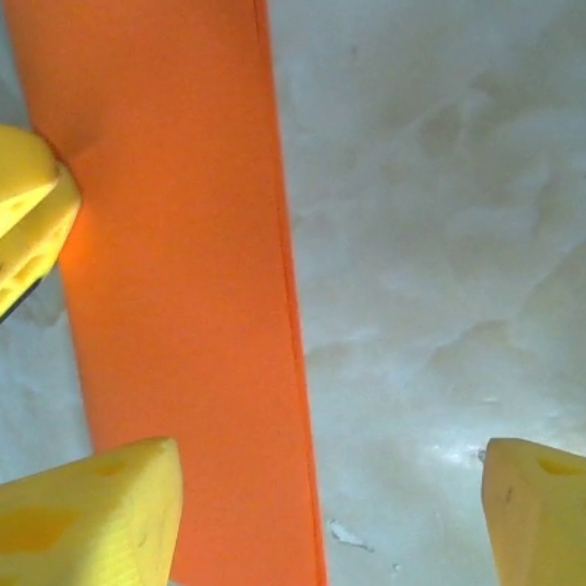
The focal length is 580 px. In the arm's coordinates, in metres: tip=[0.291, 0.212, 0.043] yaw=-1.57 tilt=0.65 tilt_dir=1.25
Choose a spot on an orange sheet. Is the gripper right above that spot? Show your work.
Orange sheet: pixel (132, 0)
Where the gripper would land: (428, 384)
Offset right in the picture: about -0.084 m
Offset up in the picture: about 0.082 m
Picture right, in the arm's axes = (cos(yaw), sin(yaw)) = (cos(-1.57), sin(-1.57)) = (0.001, -1.000)
Picture up, in the arm's axes = (-sin(yaw), cos(yaw)) = (1.000, 0.001)
Move = offset right * picture right + offset up * picture up = -0.084 * (0.001, -1.000) + 0.082 * (1.000, 0.001) = (0.082, 0.084) m
Goal = tip + move = (0.291, 0.212) + (0.082, 0.084) = (0.373, 0.296) m
Length of the move = sqrt(0.082^2 + 0.084^2) = 0.117 m
Lined up (within 0.02 m)? 0.117 >= 0.02, so no
